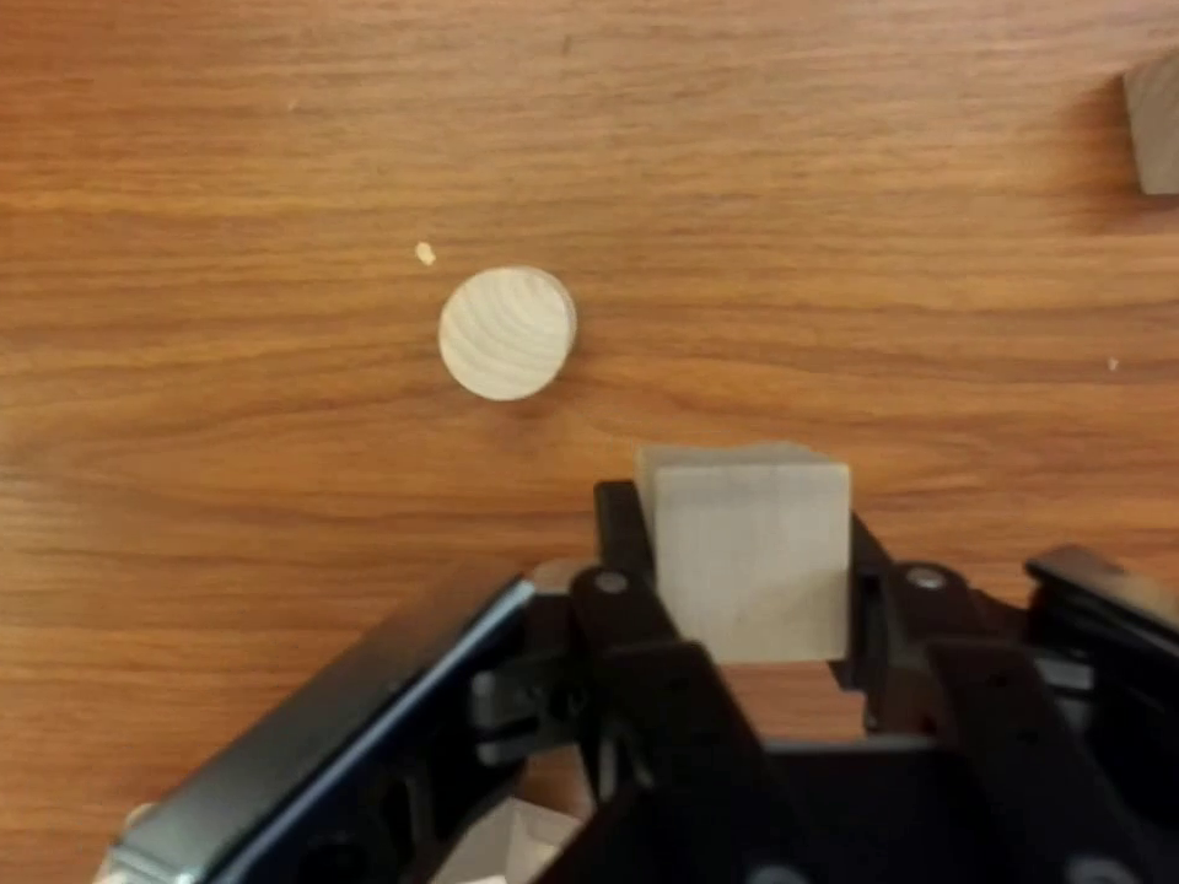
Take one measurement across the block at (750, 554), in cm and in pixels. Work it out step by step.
Real size ≈ 3.1 cm
Edge pixels: (654, 556), (849, 552)
Apparent size = √((849 − 654)² + (556 − 552)²) = 195 px
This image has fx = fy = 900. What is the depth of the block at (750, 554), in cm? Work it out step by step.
Distance = focal length × real size / apparent size = 900 × 3.1 / 195 = 14.3 cm
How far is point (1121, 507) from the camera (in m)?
0.232
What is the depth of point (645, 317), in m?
0.233
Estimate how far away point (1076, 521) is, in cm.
23.4
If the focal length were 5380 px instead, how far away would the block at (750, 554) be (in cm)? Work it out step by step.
Distance = focal length × real size / apparent size = 5380 × 3.1 / 195 = 85.5 cm
